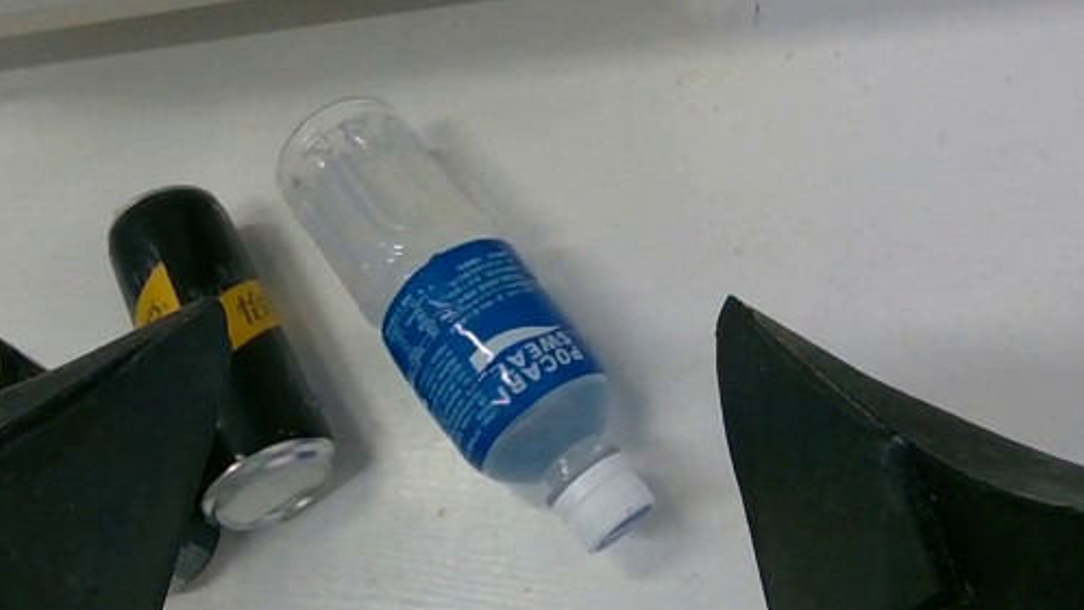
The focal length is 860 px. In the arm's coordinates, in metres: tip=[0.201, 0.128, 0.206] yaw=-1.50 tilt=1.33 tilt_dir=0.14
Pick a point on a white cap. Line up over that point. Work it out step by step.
White cap: pixel (604, 502)
Where the gripper would land: (615, 471)
Offset right in the image ≈ -0.005 m
Offset up in the image ≈ -0.010 m
Image right, in the arm's axes = (cos(yaw), sin(yaw)) = (cos(-1.50), sin(-1.50)) = (0.071, -0.997)
Image up, in the arm's axes = (-sin(yaw), cos(yaw)) = (0.997, 0.071)
Move = offset right × image right + offset up × image up = -0.005 × (0.071, -0.997) + (-0.010) × (0.997, 0.071) = (-0.010, 0.004) m
New position = tip + move = (0.201, 0.128) + (-0.010, 0.004) = (0.191, 0.132) m
Length of the move = √((-0.010)² + 0.004²) = 0.011 m
Lined up already (within 0.02 m)? 0.011 < 0.02, so yes
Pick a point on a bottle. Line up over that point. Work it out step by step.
Bottle: pixel (503, 371)
Where the gripper would land: (615, 471)
Offset right in the image ≈ -0.034 m
Offset up in the image ≈ 0.032 m
Image right, in the arm's axes = (cos(yaw), sin(yaw)) = (cos(-1.50), sin(-1.50)) = (0.071, -0.997)
Image up, in the arm's axes = (-sin(yaw), cos(yaw)) = (0.997, 0.071)
Move = offset right × image right + offset up × image up = -0.034 × (0.071, -0.997) + 0.032 × (0.997, 0.071) = (0.029, 0.036) m
New position = tip + move = (0.201, 0.128) + (0.029, 0.036) = (0.230, 0.164) m
Length of the move = √(0.029² + 0.036²) = 0.046 m
Lined up already (within 0.02 m)? 0.046 ≥ 0.02, so no
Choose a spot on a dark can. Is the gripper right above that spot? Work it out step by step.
Dark can: pixel (179, 251)
Where the gripper would land: (615, 471)
Offset right in the image ≈ -0.180 m
Offset up in the image ≈ 0.097 m
Image right, in the arm's axes = (cos(yaw), sin(yaw)) = (cos(-1.50), sin(-1.50)) = (0.071, -0.997)
Image up, in the arm's axes = (-sin(yaw), cos(yaw)) = (0.997, 0.071)
Move = offset right × image right + offset up × image up = -0.180 × (0.071, -0.997) + 0.097 × (0.997, 0.071) = (0.084, 0.186) m
New position = tip + move = (0.201, 0.128) + (0.084, 0.186) = (0.285, 0.314) m
Length of the move = √(0.084² + 0.186²) = 0.204 m
Lined up (within 0.02 m)? 0.204 ≥ 0.02, so no
